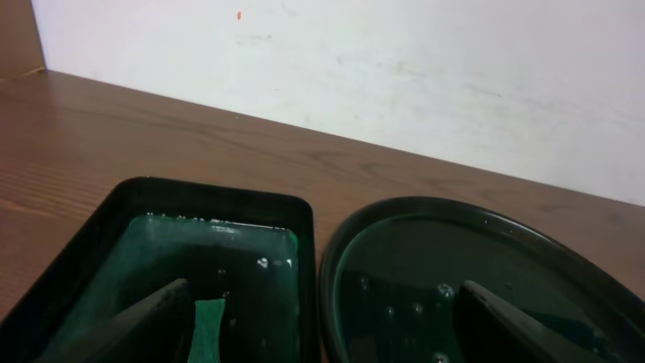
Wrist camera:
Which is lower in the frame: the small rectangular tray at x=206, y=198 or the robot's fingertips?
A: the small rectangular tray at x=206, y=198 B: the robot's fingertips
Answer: B
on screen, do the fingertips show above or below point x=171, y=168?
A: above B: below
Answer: B
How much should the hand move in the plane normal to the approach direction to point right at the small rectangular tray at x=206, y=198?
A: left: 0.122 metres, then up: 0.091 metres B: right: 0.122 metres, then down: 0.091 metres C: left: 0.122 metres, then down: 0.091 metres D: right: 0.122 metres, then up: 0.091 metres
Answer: C
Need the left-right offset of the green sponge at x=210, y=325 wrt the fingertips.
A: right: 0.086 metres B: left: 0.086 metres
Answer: B
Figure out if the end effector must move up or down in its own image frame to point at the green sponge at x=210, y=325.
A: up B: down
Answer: B
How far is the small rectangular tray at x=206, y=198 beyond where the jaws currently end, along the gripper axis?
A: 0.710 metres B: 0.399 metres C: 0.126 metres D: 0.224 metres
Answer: D
